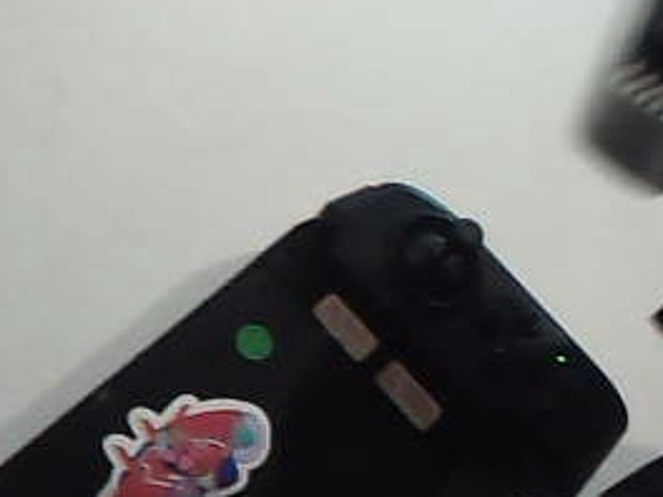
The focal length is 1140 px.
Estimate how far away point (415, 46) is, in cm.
41.6
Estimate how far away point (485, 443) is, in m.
0.313
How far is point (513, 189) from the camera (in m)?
0.404
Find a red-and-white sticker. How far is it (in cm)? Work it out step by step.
Pixel: (192, 453)
Edges: (104, 451), (245, 485)
Size in the image = sqrt((245 - 104)^2 + (485 - 451)^2) = 145 px
Actual size ≈ 3.6 cm
Depth = focal length * actual size / size in the image = 1140 * 3.6 / 145 = 28.3 cm
